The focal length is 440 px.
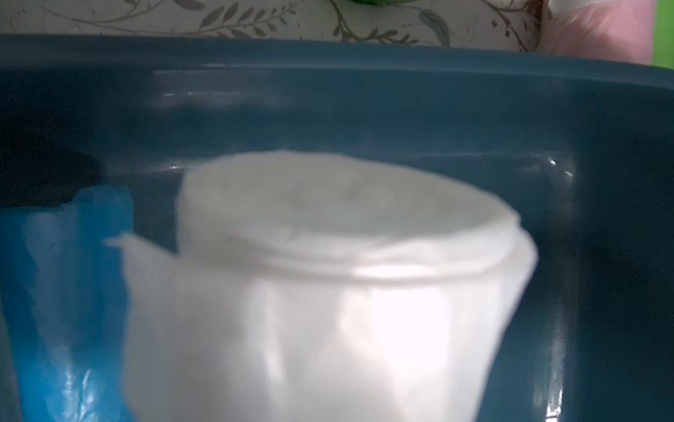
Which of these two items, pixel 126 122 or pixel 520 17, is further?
pixel 520 17

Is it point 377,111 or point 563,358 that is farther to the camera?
point 563,358

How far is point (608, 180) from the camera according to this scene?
0.27 metres

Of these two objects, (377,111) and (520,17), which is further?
(520,17)

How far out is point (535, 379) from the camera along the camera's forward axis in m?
0.29

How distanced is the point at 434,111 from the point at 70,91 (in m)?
0.14

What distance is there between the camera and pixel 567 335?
0.29m

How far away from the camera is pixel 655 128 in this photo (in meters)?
0.24

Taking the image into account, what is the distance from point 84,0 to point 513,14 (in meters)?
0.22

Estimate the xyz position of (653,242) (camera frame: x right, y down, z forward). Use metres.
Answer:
(0.167, 0.018, 0.257)

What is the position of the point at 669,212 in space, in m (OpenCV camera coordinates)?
(0.169, 0.003, 0.252)

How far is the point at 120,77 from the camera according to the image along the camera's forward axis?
4.59 inches

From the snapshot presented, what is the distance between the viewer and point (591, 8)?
0.809ft

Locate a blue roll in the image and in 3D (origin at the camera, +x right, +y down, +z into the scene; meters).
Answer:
[87, 401], at (-0.077, 0.055, 0.123)

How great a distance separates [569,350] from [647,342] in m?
0.04

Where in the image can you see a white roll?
[313,401]

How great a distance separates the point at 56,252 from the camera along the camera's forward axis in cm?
11.6

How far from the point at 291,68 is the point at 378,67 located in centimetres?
2.9

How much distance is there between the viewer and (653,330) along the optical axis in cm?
25.8
